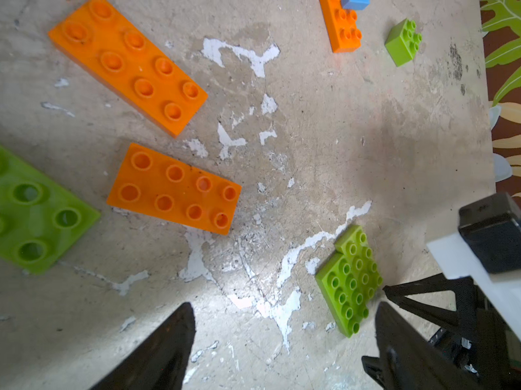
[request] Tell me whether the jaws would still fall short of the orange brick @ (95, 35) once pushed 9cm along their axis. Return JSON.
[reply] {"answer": false}
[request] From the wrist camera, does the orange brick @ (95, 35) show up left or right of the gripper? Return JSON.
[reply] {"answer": "left"}
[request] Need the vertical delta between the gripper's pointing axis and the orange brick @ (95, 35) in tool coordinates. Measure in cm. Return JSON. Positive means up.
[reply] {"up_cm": 10.3}
